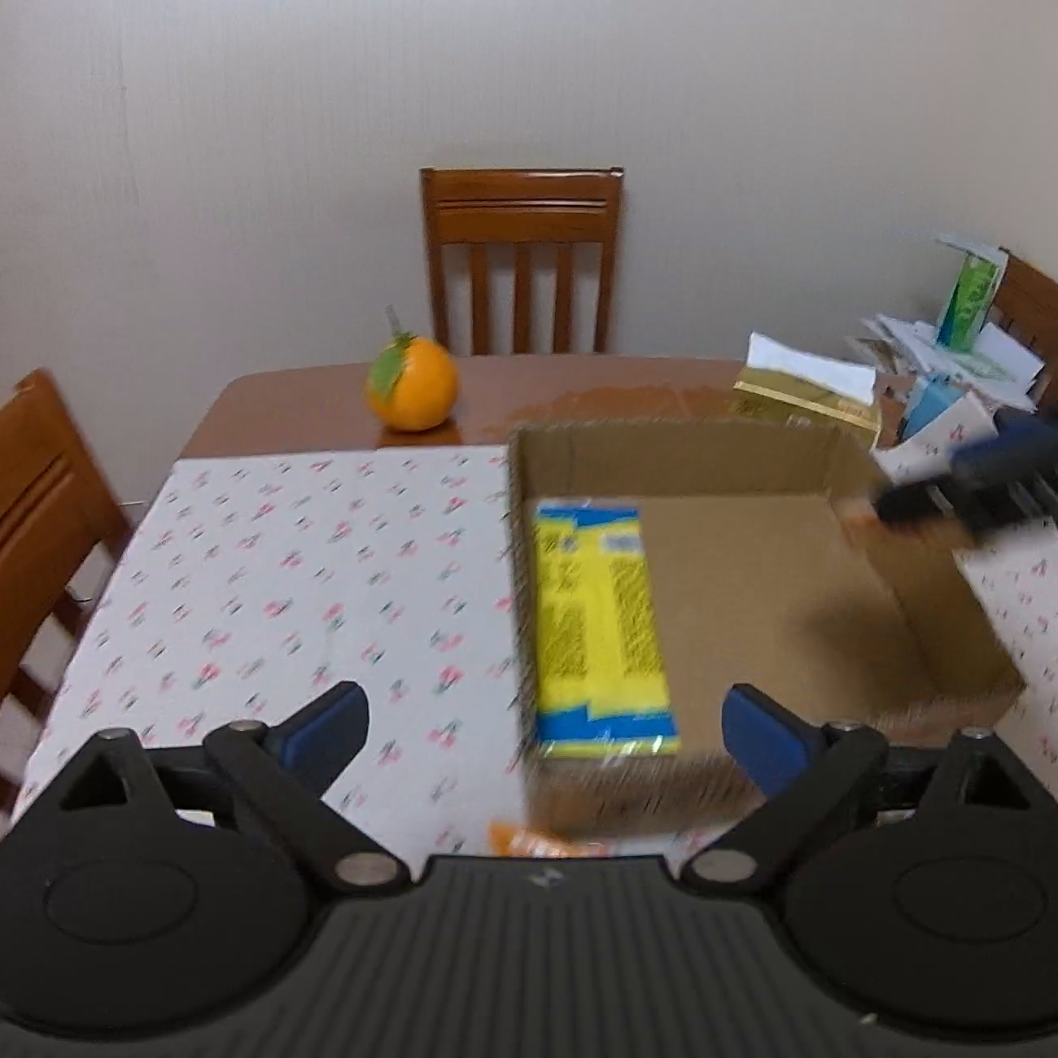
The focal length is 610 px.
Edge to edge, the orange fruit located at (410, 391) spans 0.077 m.
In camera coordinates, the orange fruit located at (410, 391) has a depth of 0.473 m.
